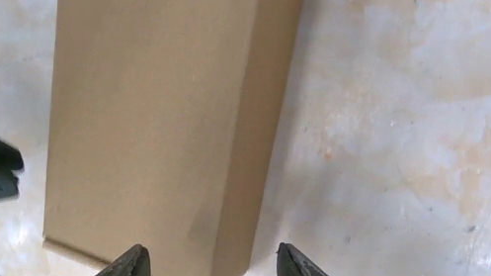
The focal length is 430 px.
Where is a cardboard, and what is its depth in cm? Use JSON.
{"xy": [176, 32], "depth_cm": 16.0}
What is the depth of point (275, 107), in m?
0.193
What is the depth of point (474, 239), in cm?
17.6
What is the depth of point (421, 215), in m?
0.183
